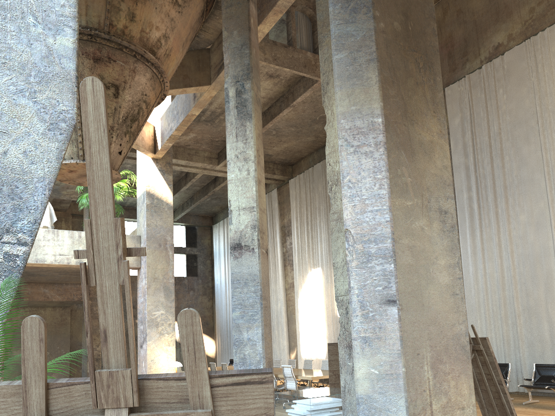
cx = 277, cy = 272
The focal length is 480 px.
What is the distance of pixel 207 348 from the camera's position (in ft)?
92.3

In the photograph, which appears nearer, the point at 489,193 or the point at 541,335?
the point at 541,335

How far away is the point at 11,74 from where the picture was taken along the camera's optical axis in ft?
8.58

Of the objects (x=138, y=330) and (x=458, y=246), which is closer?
(x=458, y=246)

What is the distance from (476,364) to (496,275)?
8.24 m

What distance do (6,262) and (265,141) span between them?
55.8 feet

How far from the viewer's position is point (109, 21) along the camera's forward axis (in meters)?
5.06

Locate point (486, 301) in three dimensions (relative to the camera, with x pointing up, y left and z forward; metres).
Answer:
(-0.77, -5.48, 12.46)

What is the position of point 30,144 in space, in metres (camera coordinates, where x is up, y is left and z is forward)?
(0.70, 1.35, 2.61)

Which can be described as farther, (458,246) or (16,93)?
(458,246)

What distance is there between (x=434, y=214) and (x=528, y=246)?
27.6ft

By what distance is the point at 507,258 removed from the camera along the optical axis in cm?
1208

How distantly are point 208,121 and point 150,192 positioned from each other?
7.39 metres

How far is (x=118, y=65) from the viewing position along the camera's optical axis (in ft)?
17.2

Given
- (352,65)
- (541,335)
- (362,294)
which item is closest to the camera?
(362,294)

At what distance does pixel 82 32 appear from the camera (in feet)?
16.3

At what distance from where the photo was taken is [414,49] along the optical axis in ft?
15.6

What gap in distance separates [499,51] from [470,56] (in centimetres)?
96

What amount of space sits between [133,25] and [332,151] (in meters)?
2.66

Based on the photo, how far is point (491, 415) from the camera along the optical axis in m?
5.02

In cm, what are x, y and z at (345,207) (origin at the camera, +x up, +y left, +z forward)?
(44, -47, 326)

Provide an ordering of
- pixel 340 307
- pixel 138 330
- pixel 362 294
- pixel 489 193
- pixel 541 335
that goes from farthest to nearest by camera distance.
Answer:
pixel 489 193 → pixel 541 335 → pixel 138 330 → pixel 340 307 → pixel 362 294

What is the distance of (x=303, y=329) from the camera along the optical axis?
19813 mm
